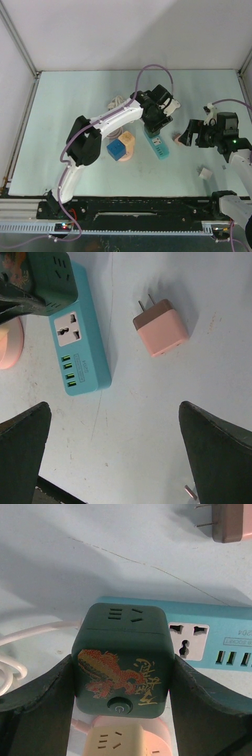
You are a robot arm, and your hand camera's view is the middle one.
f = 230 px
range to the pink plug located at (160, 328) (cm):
21.8
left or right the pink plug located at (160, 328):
right
